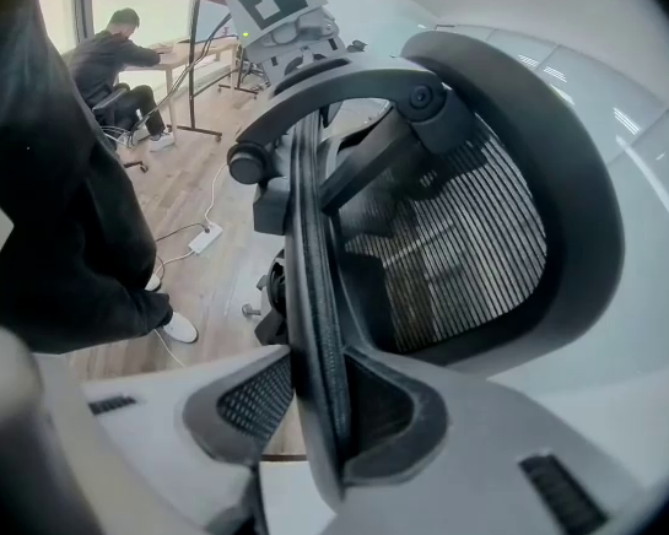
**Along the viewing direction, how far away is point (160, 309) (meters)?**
0.65m

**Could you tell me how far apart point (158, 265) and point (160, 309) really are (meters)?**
0.33m

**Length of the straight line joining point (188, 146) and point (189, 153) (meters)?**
0.11m

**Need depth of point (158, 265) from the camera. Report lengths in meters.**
0.82m

